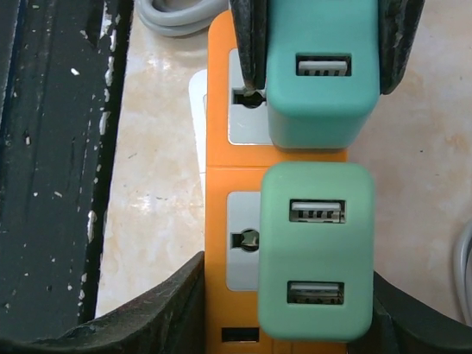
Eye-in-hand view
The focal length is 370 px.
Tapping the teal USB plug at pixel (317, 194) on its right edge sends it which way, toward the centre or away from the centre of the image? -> toward the centre
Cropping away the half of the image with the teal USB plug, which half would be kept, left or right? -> left
